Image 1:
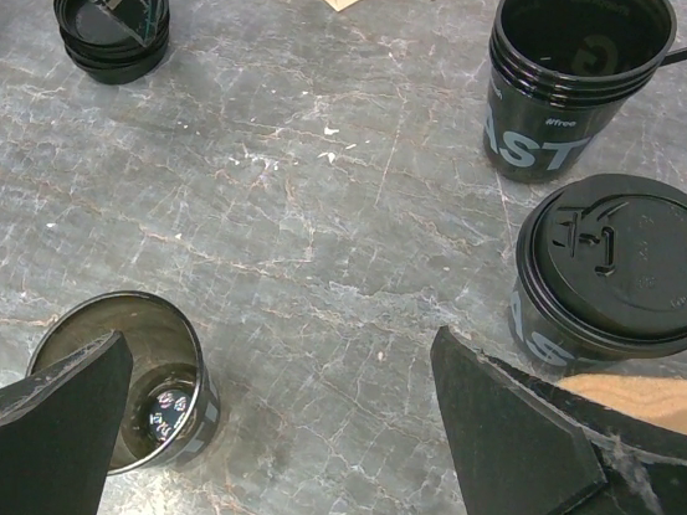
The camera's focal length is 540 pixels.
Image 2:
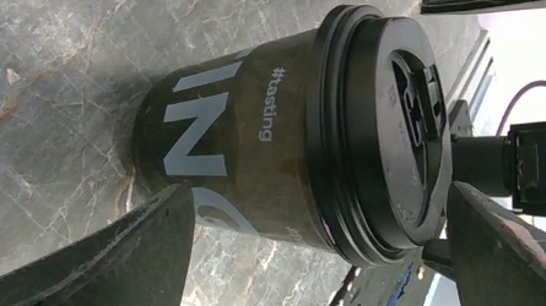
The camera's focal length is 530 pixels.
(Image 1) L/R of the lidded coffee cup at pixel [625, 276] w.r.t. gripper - Right
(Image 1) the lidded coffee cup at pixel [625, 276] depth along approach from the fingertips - 0.068 metres
